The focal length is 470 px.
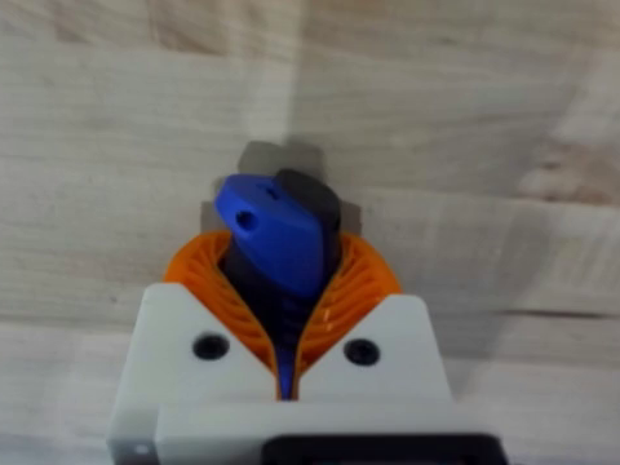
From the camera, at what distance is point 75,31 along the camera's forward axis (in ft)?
0.51

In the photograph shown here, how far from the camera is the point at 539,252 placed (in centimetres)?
20.8

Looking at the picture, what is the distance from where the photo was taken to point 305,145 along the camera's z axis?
0.579ft

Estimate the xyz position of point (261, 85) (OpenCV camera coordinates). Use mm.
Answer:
(-18, -53, 168)

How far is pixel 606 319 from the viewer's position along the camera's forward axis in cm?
23.5

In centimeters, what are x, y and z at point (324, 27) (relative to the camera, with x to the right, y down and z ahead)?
(0.5, -6.9, 15.9)

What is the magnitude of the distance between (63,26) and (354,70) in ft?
0.33

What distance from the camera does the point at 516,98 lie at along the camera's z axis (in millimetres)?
173

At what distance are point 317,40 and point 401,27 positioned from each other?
28mm

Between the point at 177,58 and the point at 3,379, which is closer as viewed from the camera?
the point at 177,58

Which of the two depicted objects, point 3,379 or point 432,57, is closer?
point 432,57

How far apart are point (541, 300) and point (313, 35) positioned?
0.16 m

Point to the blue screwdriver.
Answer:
[274,239]

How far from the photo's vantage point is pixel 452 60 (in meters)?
0.17

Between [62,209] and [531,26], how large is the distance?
18.8 centimetres

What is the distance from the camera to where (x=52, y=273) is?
0.20m

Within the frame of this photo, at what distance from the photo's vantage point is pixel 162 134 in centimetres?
17.6
